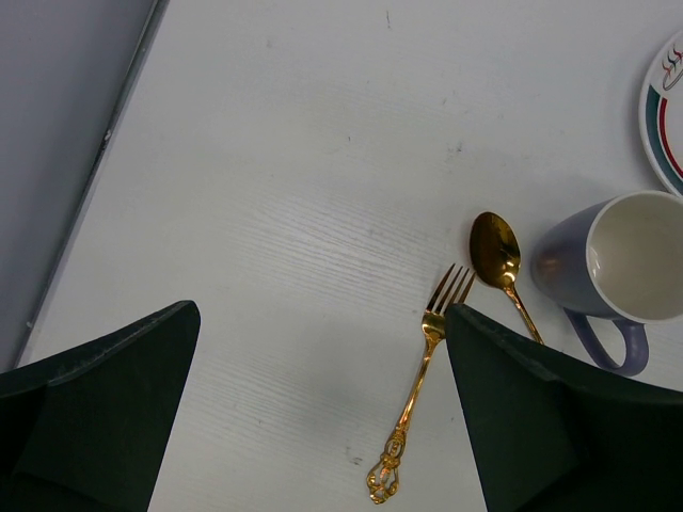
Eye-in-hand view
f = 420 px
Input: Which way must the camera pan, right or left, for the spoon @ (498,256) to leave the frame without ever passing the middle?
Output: left
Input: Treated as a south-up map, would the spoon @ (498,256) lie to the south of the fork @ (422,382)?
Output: yes
